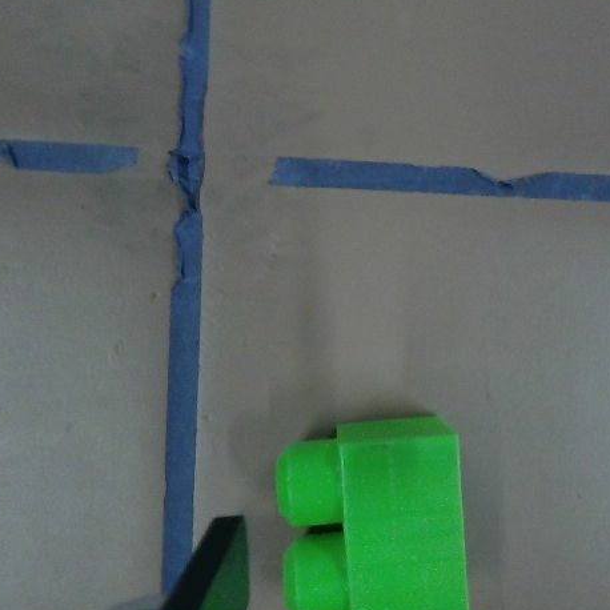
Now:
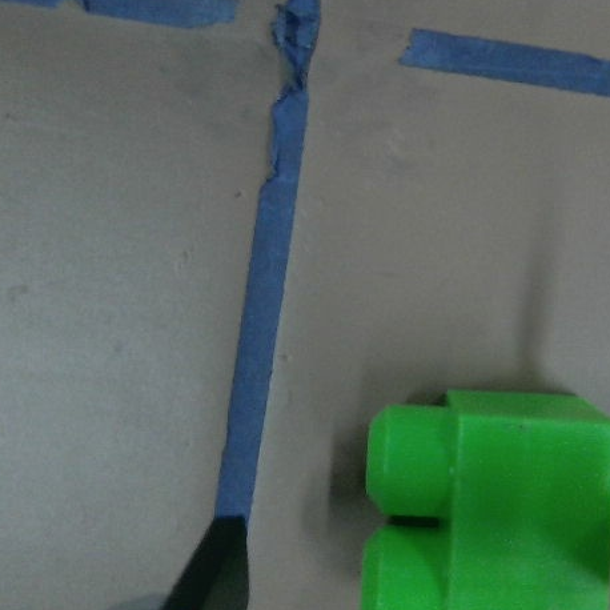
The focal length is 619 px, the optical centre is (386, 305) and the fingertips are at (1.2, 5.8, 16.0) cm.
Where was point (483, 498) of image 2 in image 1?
[364, 503]
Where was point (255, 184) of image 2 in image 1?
[166, 286]
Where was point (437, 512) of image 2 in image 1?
[334, 519]
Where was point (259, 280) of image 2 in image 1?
[178, 360]
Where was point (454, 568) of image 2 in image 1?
[349, 559]
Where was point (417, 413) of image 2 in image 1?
[310, 447]
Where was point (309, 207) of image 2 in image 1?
[212, 298]
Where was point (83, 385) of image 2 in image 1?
[42, 462]
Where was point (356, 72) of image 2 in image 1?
[237, 194]
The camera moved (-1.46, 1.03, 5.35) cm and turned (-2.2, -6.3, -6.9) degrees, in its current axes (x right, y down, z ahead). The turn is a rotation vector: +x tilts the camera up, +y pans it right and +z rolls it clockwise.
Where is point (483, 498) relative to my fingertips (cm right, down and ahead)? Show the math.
In image 1: (364, 503)
Lens distortion: small
With the camera's turn undone = (364, 503) rotated by (2.2, 6.3, 6.9) degrees = (410, 477)
Disparity in x = 410 − 483 = -73 px
Pixels from centre = 410 − 386 = 24 px
Depth = (focal length × move right − pixels from centre × move ahead) ÷ disparity = (619 × (-1.46) − 24 × 5.35) ÷ (-73) = (-903.74 − 128.4) ÷ (-73) = -1032.14 ÷ (-73) = 14.1 cm
Right of the camera = (x − centre x) × depth ÷ focal length = (483 − 386) × 14.1 ÷ 619 = 2.2 cm
Down from the camera = (y − centre y) × depth ÷ focal length = (498 − 305) × 14.1 ÷ 619 = 4.4 cm
From the fingertips = (right, down, depth) − fingertips = (2.2, 4.4, 14.1) − (1.2, 5.8, 16.0) = (1.0, -1.4, -1.9) cm
Between the fingers? maybe
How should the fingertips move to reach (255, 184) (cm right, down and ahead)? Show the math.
In image 1: (166, 286)
Lens distortion: small
With the camera's turn undone = (166, 286) rotated by (2.2, 6.3, 6.9) degrees = (245, 242)
Disparity in y = 242 − 184 = 58 px
Pixels from centre = 242 − 305 = -63 px
Depth = (focal length × move down − pixels from centre × move ahead) ÷ disparity = (619 × 1.03 − (-63) × 5.35) ÷ 58 = (637.57 − (-337.05)) ÷ 58 = 974.62 ÷ 58 = 16.8 cm
Right of the camera = (x − centre x) × depth ÷ focal length = (255 − 386) × 16.8 ÷ 619 = -3.6 cm
Down from the camera = (y − centre y) × depth ÷ focal length = (184 − 305) × 16.8 ÷ 619 = -3.3 cm
From the fingertips = (right, down, depth) − fingertips = (-3.6, -3.3, 16.8) − (1.2, 5.8, 16.0) = (-4.8, -9.1, 0.8) cm
Between the fingers? no
